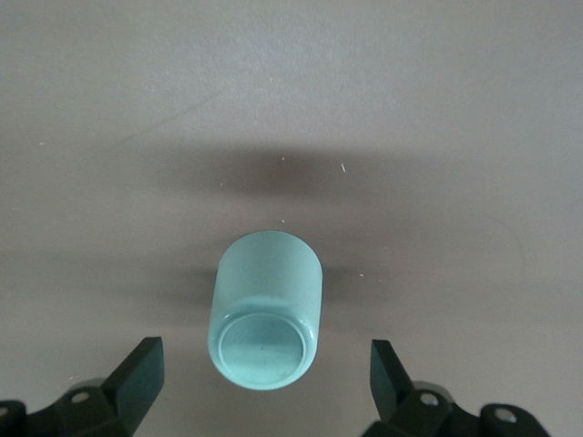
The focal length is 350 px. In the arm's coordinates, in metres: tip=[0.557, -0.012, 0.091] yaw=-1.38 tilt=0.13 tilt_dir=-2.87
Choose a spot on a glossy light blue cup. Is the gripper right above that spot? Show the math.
Glossy light blue cup: pixel (264, 327)
Spot straight below the gripper: (271, 333)
Gap right in the picture ≈ -0.004 m
Gap up in the picture ≈ 0.003 m
Picture right, in the arm's axes = (cos(yaw), sin(yaw)) = (cos(-1.38), sin(-1.38)) = (0.190, -0.982)
Picture up, in the arm's axes = (-sin(yaw), cos(yaw)) = (0.982, 0.190)
Move = gap right × picture right + gap up × picture up = -0.004 × (0.190, -0.982) + 0.003 × (0.982, 0.190) = (0.002, 0.004) m
Target = tip + move = (0.557, -0.012) + (0.002, 0.004) = (0.559, -0.008) m
Length of the move = √(0.002² + 0.004²) = 0.004 m
Lined up (within 0.02 m)? 0.004 < 0.02, so yes
